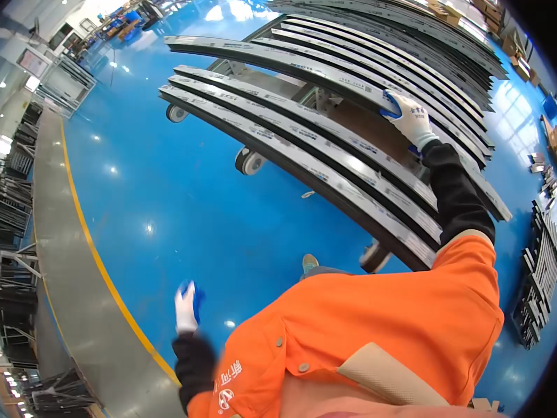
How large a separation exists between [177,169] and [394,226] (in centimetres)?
183.4

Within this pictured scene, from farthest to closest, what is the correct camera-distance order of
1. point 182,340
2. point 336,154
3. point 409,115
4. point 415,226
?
point 336,154
point 415,226
point 182,340
point 409,115

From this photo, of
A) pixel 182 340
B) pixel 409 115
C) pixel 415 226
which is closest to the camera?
pixel 409 115

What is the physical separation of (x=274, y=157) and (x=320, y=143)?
0.437 feet

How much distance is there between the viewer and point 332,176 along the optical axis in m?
0.515

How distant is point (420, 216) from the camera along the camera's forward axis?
0.444m

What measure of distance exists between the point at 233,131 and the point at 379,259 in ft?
1.844

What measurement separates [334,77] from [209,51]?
36.2cm

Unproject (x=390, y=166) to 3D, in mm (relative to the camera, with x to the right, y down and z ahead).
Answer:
(292, -111, 490)

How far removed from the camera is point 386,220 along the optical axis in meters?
0.467

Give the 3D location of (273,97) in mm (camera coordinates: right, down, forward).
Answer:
(-9, -352, 605)

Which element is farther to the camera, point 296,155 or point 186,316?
point 296,155

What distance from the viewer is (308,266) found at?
4.200 ft

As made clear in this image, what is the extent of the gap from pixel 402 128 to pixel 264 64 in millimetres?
362

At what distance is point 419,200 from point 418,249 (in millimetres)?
120

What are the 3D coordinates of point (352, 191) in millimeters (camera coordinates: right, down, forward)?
(181, -44, 498)

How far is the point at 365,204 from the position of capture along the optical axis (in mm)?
484

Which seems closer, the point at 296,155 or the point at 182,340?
the point at 182,340

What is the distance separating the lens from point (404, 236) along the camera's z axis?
44.8cm

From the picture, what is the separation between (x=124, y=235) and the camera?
183.1 centimetres

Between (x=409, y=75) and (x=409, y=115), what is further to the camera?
(x=409, y=75)

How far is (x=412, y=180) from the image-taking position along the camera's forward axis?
47.3cm

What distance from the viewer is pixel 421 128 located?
348 mm
